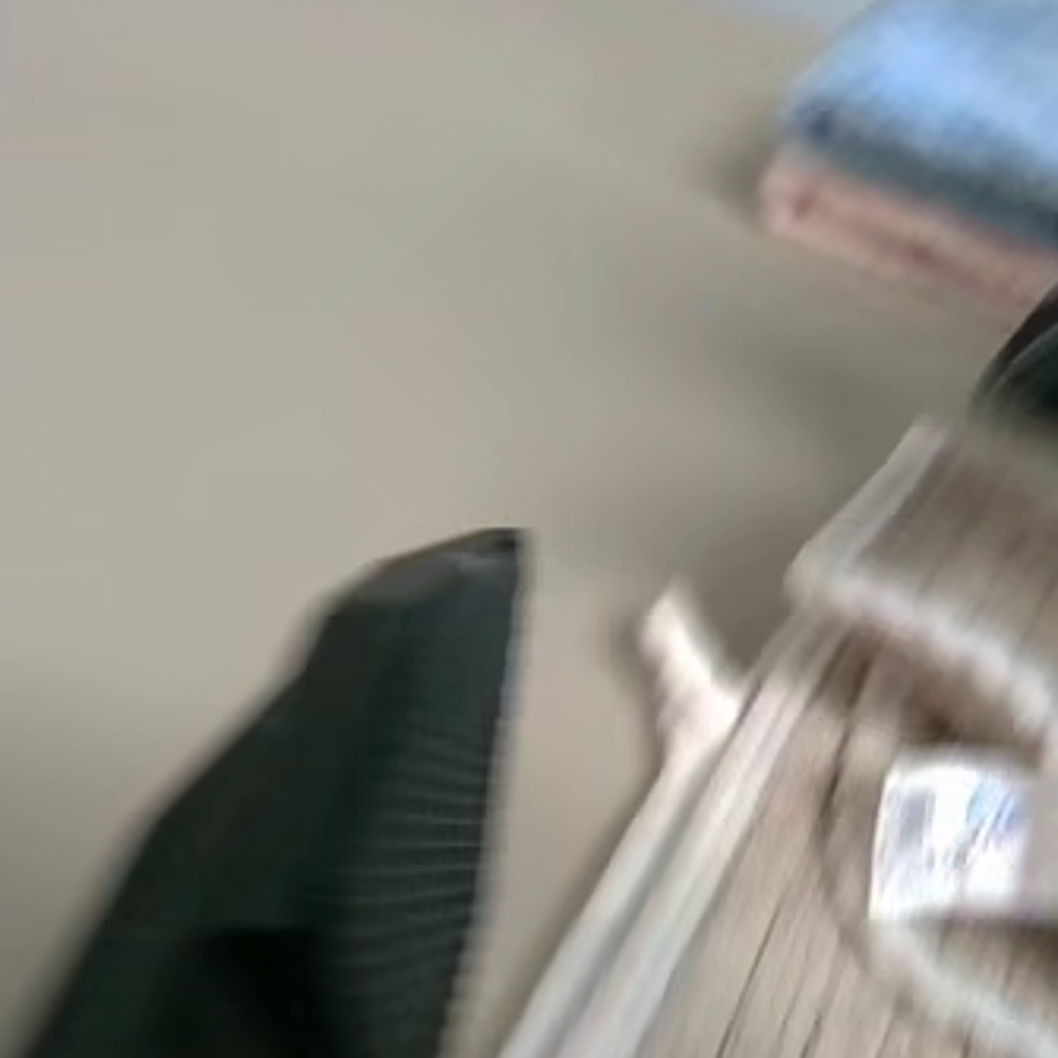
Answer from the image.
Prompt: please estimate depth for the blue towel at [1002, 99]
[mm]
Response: approximately 409 millimetres

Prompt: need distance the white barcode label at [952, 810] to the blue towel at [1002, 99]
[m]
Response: approximately 0.276 metres

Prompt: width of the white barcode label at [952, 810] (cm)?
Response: approximately 2.5 centimetres

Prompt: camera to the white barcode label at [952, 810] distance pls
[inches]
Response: approximately 8.1 inches

